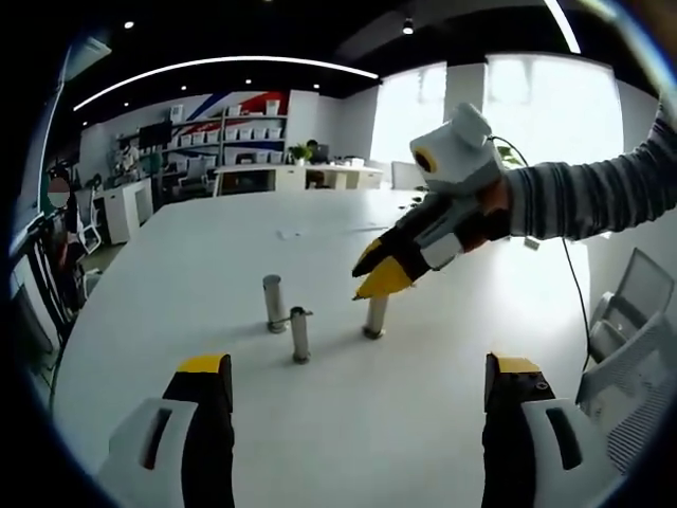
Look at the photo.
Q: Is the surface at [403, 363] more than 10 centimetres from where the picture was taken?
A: Yes
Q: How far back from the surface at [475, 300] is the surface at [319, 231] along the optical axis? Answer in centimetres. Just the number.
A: 20.8
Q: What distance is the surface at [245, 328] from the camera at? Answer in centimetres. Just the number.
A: 23.0
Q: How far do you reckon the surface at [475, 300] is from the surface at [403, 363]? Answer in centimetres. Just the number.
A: 19.5
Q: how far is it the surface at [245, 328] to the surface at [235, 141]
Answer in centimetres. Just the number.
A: 504.2
